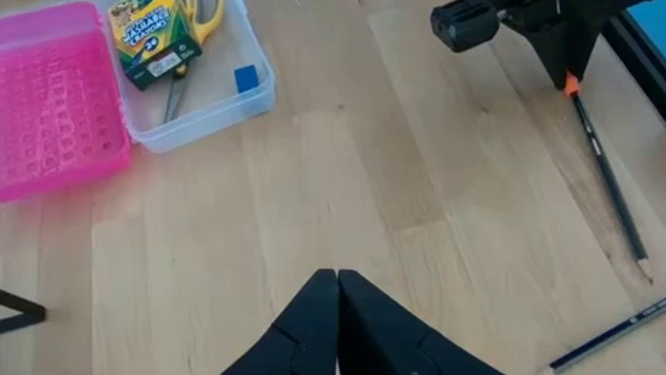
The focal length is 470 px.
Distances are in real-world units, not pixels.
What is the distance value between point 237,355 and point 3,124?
333 mm

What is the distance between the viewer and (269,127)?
41.3cm

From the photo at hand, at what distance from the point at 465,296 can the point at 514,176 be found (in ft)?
0.351

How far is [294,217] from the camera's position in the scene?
0.368m

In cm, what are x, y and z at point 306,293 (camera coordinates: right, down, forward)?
(-0.5, 2.0, 8.9)

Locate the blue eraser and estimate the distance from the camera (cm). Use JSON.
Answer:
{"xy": [247, 79], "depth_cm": 43.4}

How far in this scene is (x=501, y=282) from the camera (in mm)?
333

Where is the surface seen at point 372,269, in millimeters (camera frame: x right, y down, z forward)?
(29, 61, 343)

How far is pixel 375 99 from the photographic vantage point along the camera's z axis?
0.419 meters

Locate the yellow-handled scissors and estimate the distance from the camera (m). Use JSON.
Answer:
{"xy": [201, 7], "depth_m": 0.497}

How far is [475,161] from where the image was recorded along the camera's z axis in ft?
1.251

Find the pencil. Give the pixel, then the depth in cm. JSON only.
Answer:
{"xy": [607, 178], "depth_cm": 36.5}

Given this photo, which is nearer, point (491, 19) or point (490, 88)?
point (491, 19)

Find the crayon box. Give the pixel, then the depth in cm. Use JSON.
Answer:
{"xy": [149, 33], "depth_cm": 43.1}

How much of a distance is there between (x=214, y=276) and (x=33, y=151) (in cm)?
22.6

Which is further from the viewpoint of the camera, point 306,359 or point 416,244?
point 416,244

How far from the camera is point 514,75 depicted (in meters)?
0.421

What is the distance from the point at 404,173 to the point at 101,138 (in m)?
0.276

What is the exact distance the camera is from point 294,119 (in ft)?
1.361

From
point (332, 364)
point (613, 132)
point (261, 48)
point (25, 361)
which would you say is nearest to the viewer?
point (332, 364)

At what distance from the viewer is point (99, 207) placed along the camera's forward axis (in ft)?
1.264
